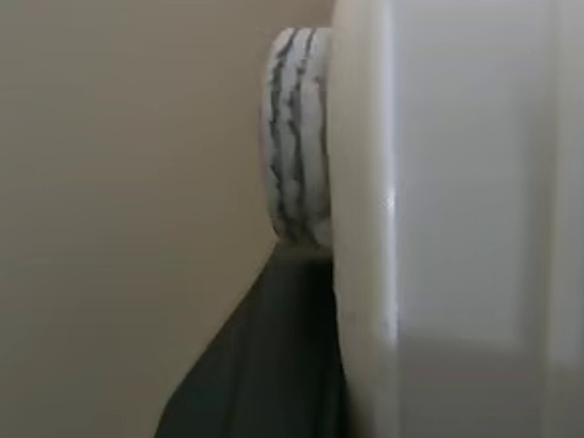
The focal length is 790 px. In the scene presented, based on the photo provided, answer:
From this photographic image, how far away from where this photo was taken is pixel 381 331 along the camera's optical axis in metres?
0.062

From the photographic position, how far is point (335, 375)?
64 mm

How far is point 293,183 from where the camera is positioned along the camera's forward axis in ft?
0.235

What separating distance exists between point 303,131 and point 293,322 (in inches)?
0.66

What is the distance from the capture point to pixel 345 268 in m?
0.063

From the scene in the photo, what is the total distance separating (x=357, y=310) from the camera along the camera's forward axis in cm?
6.2

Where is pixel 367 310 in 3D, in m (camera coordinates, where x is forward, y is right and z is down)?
(0.062, 0.006, 0.007)

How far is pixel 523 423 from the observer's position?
61 mm

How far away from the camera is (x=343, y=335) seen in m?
0.064

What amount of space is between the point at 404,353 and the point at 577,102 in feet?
0.078

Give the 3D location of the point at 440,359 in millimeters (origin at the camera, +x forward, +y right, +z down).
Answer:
(61, 12, 11)

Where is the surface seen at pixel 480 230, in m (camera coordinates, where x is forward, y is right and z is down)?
(0.059, 0.014, 0.001)

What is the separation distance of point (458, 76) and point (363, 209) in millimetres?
13

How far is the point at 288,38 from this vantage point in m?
0.076

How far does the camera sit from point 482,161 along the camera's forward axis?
0.192 ft
